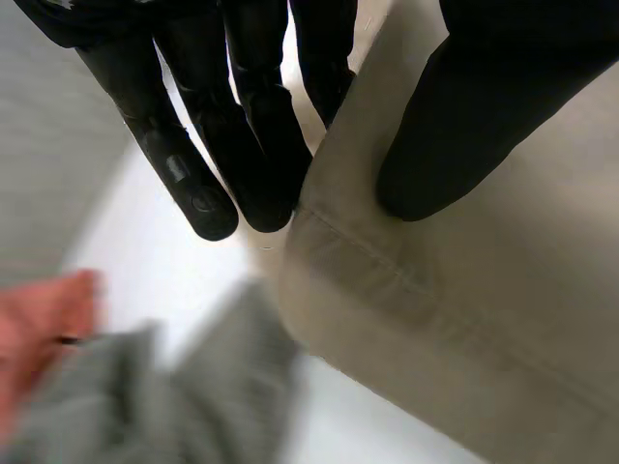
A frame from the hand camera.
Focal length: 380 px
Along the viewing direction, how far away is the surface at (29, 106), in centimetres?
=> 57.5 cm
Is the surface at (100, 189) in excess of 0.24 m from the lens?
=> Yep
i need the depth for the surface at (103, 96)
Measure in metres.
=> 0.649 m
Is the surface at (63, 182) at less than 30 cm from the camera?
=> Nope
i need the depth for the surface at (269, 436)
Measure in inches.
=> 8.9 in
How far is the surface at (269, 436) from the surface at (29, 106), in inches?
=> 24.5 in
